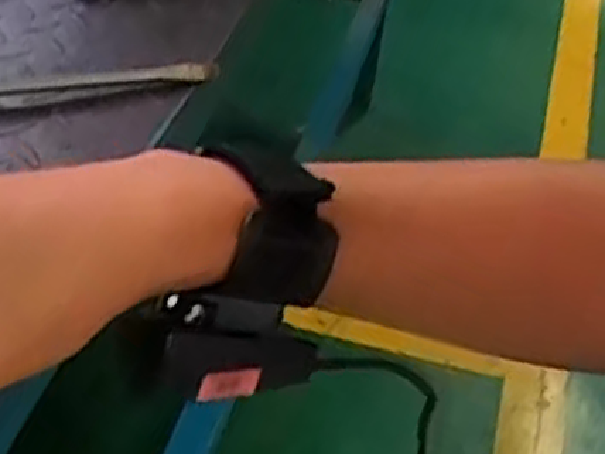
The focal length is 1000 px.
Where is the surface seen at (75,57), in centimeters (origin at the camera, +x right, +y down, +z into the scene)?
(-13.3, -10.0, 57.4)

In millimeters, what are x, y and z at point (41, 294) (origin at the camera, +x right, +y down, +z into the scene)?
(-80, 21, 300)

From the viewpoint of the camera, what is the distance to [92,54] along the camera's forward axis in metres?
0.576

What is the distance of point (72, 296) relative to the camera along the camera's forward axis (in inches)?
11.97

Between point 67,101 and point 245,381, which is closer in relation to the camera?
point 245,381

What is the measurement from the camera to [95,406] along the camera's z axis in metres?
0.714

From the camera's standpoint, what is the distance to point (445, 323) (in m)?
0.394

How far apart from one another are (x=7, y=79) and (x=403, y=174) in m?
0.267

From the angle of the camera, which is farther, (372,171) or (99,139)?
(99,139)

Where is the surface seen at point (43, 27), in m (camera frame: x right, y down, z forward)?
(-0.159, -0.122, 0.597)

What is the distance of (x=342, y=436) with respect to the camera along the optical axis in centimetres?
109.2

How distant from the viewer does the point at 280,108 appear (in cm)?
158.5

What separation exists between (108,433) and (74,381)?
0.152 feet

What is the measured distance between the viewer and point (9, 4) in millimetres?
619

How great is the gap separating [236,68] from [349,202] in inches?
48.19

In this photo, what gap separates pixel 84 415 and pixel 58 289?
43.6 centimetres

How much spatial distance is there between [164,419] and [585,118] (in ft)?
4.046

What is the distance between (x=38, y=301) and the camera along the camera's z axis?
11.82 inches

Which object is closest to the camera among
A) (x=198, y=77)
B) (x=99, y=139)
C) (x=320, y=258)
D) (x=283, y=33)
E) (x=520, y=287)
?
(x=320, y=258)

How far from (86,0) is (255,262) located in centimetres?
36.3

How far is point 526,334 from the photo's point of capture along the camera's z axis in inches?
15.63

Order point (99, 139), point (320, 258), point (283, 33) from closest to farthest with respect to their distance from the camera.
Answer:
point (320, 258), point (99, 139), point (283, 33)

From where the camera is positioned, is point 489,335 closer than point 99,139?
Yes
